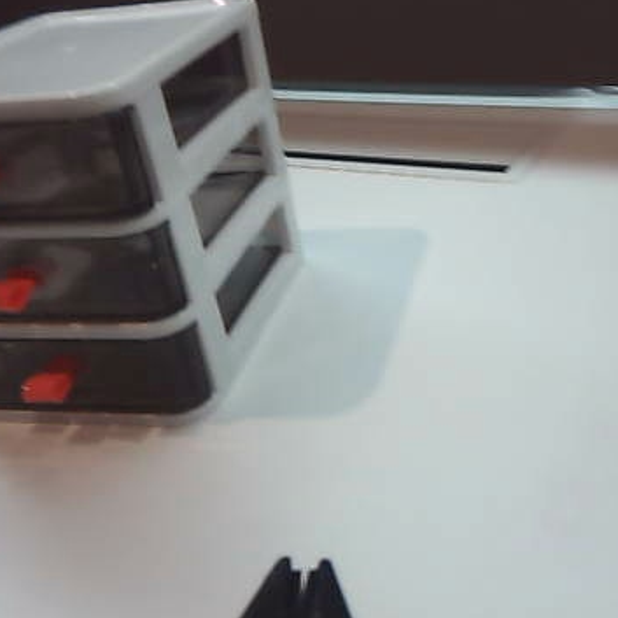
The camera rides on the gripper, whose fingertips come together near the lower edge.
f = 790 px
Which way should the end effector shift to line up with the drawer located at (55, 214), left or right? That's left.
camera to the drawer located at (55, 214) distance pls About 313 mm from the camera.
